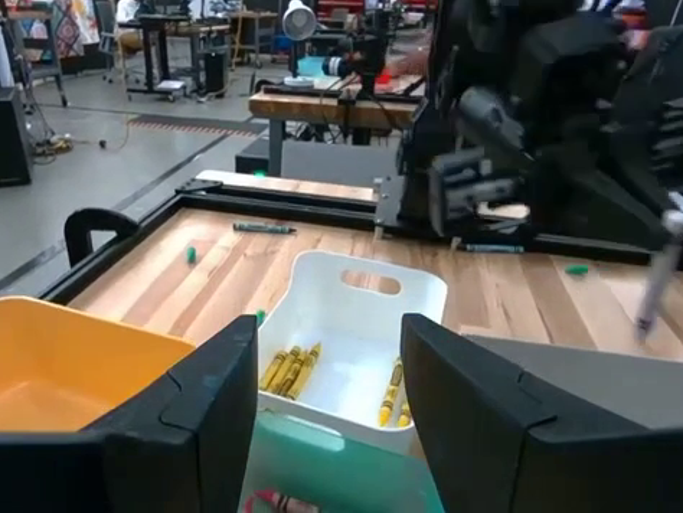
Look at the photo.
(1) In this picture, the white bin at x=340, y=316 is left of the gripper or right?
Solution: Right.
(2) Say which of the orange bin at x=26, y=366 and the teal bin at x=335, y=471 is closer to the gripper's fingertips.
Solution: The teal bin.
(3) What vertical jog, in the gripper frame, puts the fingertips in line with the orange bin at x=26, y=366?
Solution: 0.160 m down.
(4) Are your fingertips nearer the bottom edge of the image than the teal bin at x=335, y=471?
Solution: No.
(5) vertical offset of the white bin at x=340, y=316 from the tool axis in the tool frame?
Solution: 0.161 m down.
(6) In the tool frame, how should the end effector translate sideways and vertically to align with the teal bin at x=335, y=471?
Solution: 0.017 m right, 0.171 m down.
